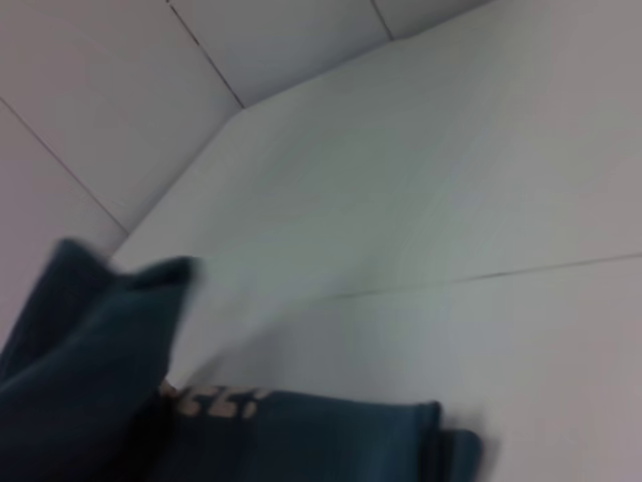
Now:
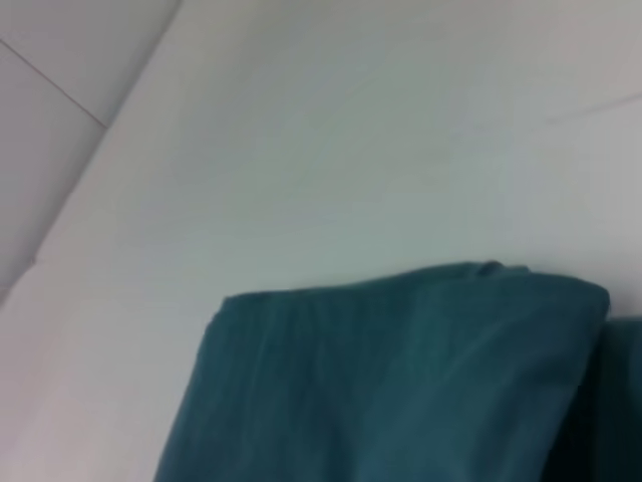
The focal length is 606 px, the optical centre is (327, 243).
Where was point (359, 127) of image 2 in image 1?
[307, 265]
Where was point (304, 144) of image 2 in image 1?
[268, 271]
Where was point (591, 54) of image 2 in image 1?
[452, 241]
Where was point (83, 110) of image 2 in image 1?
[111, 217]
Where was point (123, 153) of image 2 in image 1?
[137, 256]
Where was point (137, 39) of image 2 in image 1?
[166, 163]
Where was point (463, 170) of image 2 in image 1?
[361, 309]
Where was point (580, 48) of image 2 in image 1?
[447, 236]
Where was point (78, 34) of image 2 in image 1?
[118, 156]
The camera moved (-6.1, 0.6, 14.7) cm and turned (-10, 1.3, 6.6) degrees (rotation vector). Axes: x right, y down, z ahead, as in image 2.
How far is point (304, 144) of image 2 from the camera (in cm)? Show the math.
Same point in image 1: (268, 271)
Lens distortion: small
Without the rotation = (268, 271) rotated by (10, -1.3, -6.6) degrees = (251, 172)
Shift in x = 251 - 304 = -53 px
Pixels from centre = 251 - 327 = -76 px
Depth = (focal length * move right - pixels from centre * move ahead) / shift = (606 * (-6.1) - (-76) * 14.7) / (-53) = (-3696.6 - (-1117.2)) / (-53) = -2579.4 / (-53) = 48.7 cm
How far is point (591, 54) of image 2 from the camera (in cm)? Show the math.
Same point in image 1: (452, 241)
Lens distortion: small
Without the rotation = (452, 241) rotated by (10, -1.3, -6.6) degrees = (433, 121)
Shift in x = 433 - 591 = -158 px
Pixels from centre = 433 - 327 = 106 px
Depth = (focal length * move right - pixels from centre * move ahead) / shift = (606 * (-6.1) - 106 * 14.7) / (-158) = (-3696.6 - 1558.2) / (-158) = -5254.8 / (-158) = 33.3 cm
